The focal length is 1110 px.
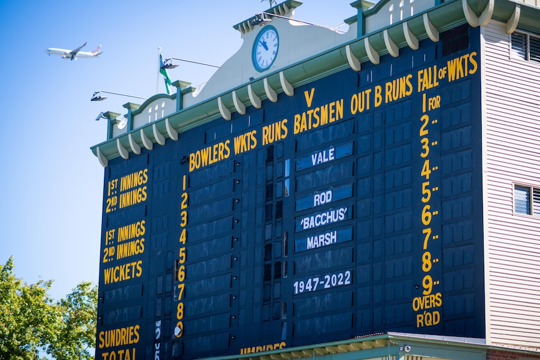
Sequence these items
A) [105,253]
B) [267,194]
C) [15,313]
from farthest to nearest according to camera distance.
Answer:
[15,313], [105,253], [267,194]

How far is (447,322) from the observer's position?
26.3m

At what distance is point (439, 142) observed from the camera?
90.5 ft

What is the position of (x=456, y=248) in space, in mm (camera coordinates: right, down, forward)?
(4461, 1644, 26531)

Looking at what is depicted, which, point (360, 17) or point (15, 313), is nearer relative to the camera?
point (360, 17)

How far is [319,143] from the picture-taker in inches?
1233

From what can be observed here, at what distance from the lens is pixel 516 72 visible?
92.2 feet

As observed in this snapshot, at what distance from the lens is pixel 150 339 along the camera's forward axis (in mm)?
36906

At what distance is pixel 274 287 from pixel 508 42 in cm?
959

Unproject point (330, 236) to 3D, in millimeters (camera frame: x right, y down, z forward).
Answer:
(1643, 1549, 30219)

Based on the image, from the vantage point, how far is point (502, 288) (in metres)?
26.1

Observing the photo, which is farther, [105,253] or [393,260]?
[105,253]

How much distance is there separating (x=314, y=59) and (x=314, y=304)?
7.16 meters

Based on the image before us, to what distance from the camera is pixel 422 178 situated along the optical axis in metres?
27.8

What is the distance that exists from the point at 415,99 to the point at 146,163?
43.7 ft

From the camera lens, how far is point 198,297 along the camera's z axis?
115ft

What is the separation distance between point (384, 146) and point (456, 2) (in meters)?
4.13

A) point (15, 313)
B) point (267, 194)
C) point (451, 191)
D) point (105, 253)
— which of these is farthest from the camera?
point (15, 313)

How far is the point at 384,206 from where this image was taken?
2872 cm

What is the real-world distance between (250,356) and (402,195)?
6.46m

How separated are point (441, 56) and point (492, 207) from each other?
4347 millimetres

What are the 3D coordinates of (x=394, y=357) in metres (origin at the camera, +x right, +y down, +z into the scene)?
(2.87, 4.09, 25.55)
